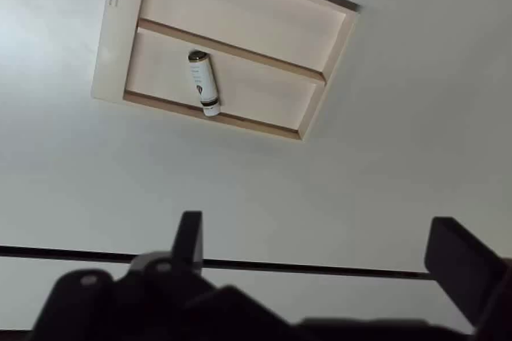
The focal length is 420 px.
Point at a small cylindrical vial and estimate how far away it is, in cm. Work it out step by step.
Position in the image: (202, 71)
Edge pixels: (196, 50), (212, 115)
Span in the image = sqrt((212 - 196)^2 + (115 - 50)^2) = 67 px
Real span ≈ 5.9 cm
Depth = focal length * real span / span in the image = 420 * 5.9 / 67 = 37.0 cm
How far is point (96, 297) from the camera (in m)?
0.101
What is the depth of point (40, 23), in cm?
32.7
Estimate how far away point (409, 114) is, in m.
0.435
